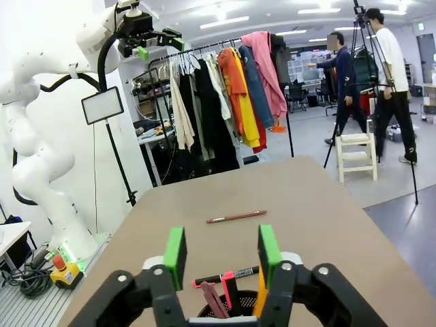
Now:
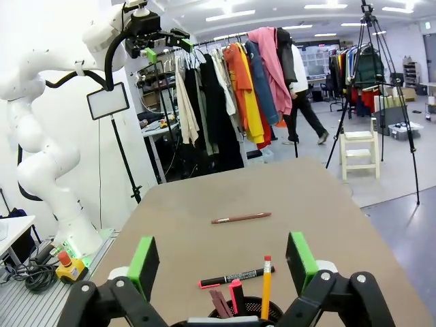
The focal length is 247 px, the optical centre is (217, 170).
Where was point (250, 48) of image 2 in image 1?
[244, 52]
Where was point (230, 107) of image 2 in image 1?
[225, 111]
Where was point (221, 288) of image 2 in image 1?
[215, 285]
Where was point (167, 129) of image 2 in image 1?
[163, 136]
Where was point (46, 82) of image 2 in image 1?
[41, 86]
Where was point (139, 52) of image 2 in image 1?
[131, 51]
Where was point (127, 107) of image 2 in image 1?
[122, 111]
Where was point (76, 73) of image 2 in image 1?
[70, 76]
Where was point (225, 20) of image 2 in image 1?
[220, 27]
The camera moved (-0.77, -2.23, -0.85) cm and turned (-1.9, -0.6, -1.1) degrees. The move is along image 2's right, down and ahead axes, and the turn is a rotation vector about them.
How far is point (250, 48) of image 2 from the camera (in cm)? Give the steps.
Match in image 1: (244, 52)
Lens distortion: too large to triangulate
Depth by eye: about 163.4 cm
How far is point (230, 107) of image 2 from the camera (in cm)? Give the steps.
Match in image 1: (225, 111)
Lens distortion: small
Without the rotation = (225, 111) rotated by (1.9, 0.6, 1.1) degrees = (229, 102)
Shift in y = 102 - 107 = -5 px, too small to triangulate
Depth by eye: about 172.1 cm
